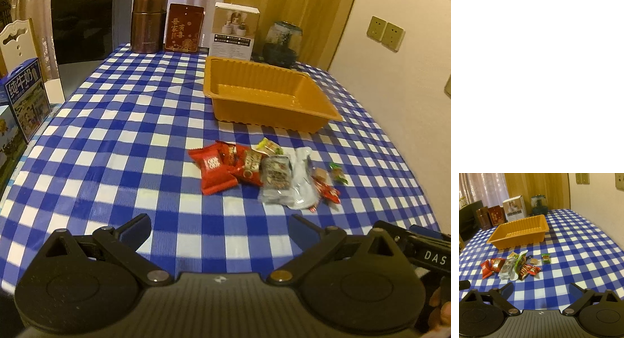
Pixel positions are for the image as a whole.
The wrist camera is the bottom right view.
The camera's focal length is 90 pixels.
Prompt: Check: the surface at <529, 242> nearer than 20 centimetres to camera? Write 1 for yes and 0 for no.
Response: 0

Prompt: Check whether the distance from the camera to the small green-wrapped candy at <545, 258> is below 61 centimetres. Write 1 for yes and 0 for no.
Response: 1

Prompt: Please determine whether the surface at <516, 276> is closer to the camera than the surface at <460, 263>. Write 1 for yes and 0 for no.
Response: 1

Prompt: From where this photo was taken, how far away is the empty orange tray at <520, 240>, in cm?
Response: 38.9 centimetres.

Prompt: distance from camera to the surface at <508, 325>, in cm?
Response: 4.0 centimetres.

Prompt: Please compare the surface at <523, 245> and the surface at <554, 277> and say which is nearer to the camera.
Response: The surface at <554, 277>.

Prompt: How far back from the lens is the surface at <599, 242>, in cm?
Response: 36.1 centimetres.

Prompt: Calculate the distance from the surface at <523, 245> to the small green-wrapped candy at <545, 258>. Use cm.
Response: 14.6 centimetres.

